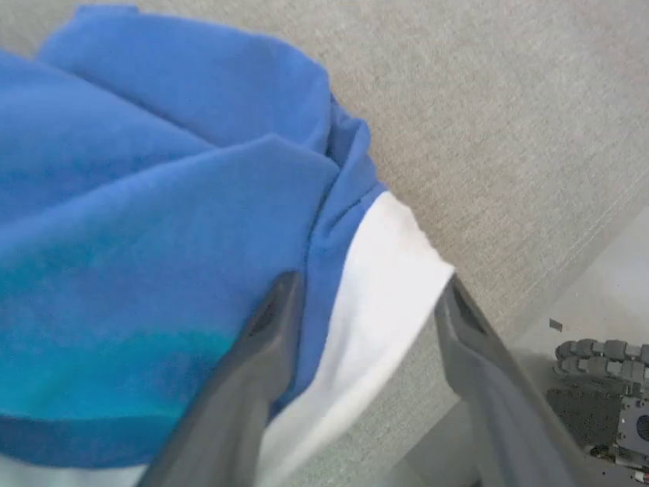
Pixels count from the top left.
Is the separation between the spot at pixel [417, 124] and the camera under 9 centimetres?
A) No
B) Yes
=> A
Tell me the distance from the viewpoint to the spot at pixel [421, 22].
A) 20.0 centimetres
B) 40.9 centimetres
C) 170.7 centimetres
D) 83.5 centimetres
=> A
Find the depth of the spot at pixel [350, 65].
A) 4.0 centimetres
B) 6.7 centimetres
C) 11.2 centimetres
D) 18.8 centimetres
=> D
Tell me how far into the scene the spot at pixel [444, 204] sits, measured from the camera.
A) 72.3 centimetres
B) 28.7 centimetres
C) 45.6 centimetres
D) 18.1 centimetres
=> D
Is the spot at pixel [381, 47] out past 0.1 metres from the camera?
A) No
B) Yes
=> B
